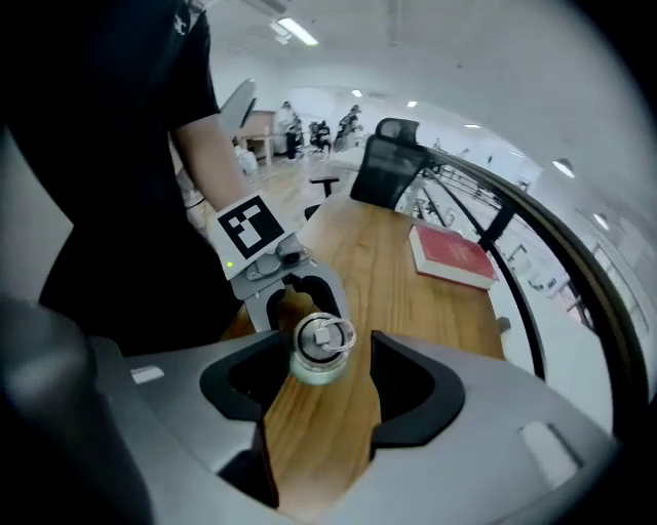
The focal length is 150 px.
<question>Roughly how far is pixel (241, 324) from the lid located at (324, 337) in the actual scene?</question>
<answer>Approx. 19.4 cm</answer>
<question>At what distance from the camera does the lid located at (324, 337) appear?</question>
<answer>Approx. 11.1 cm</answer>
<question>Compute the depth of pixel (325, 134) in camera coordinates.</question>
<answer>Approx. 335.4 cm</answer>
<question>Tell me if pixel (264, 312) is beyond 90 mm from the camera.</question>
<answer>Yep</answer>
